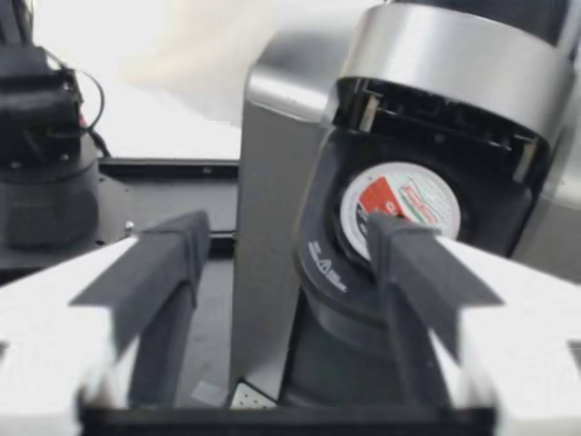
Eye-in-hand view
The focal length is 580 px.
Range to the capsule (cm)? A rough figure will do. Leave out the unit.
Answer:
25
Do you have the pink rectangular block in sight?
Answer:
No.
